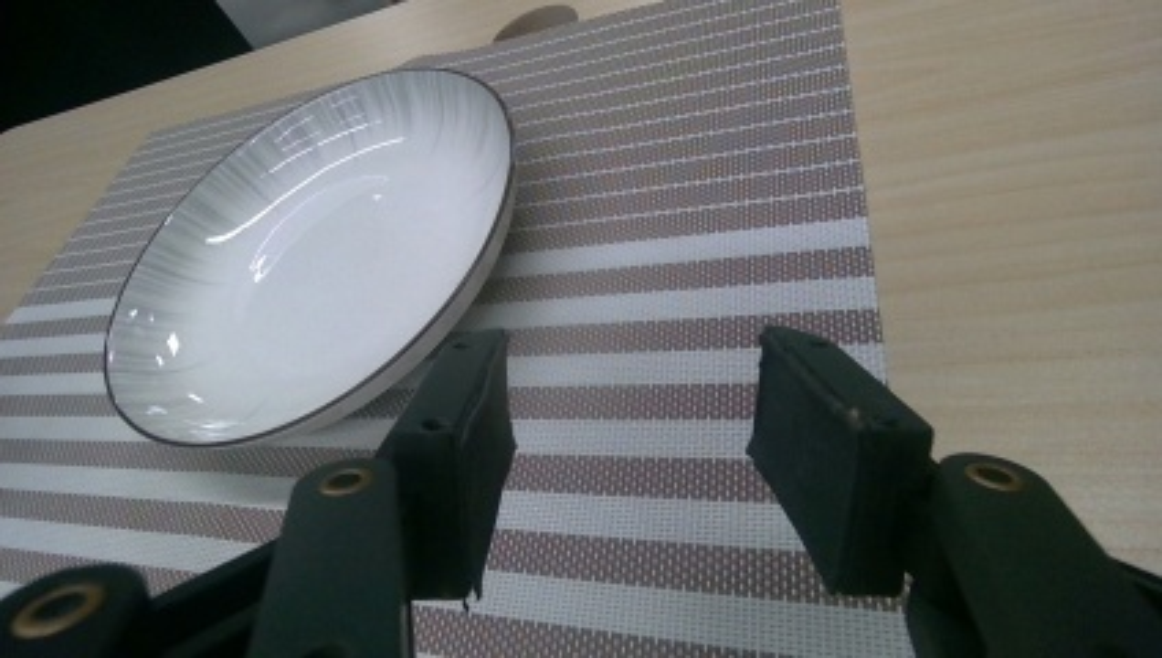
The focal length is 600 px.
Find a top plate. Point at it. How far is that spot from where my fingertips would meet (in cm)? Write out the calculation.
Where the fingertips would meet: at (627, 363), depth ≈ 11.2 cm
Top plate: at (313, 267), depth ≈ 26.5 cm
Forward = object depth - fingertip depth = 26.5 - 11.2 = 15.3 cm
Right of the fingertips ≈ -12.7 cm
Down from the fingertips ≈ -3.4 cm
Distance = √(forward² + right² + down²) = √(15.3² + (-12.7)² + (-3.4)²) = 20.2 cm
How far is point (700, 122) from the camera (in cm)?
23.8
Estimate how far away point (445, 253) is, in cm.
23.7
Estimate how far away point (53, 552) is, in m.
0.228
